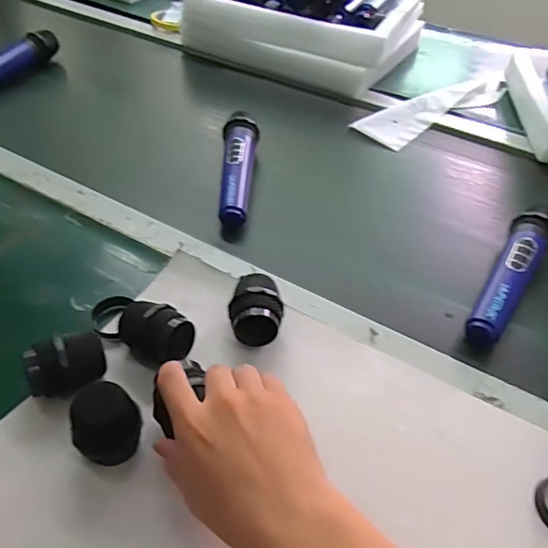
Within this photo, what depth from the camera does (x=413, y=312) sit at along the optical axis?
0.63m

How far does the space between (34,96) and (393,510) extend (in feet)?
2.68

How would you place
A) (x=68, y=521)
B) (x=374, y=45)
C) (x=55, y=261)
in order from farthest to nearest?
1. (x=374, y=45)
2. (x=55, y=261)
3. (x=68, y=521)

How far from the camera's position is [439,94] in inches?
31.20

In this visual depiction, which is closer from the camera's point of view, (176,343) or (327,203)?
(176,343)

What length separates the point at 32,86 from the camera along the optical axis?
0.83 meters

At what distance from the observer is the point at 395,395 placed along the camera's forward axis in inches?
16.65

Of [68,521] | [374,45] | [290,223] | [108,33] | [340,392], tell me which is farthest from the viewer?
[108,33]

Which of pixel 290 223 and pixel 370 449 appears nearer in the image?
pixel 370 449

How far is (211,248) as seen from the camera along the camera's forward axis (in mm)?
536

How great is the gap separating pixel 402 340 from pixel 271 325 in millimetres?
128

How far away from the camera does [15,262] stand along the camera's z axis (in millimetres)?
526

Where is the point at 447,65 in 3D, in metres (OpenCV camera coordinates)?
(0.344, -0.412, 1.002)

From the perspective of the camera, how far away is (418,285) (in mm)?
649

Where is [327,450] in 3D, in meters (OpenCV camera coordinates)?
(0.041, 0.136, 0.390)

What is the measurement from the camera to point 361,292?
24.69 inches

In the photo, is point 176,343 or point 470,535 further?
point 176,343

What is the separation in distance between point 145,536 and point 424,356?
10.69 inches

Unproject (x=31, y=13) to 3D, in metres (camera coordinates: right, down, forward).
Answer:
(-0.540, -0.580, 1.126)

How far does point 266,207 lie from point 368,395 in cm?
29.3

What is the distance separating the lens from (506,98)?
820 mm

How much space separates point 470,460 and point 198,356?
230mm

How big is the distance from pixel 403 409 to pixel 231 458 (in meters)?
0.19
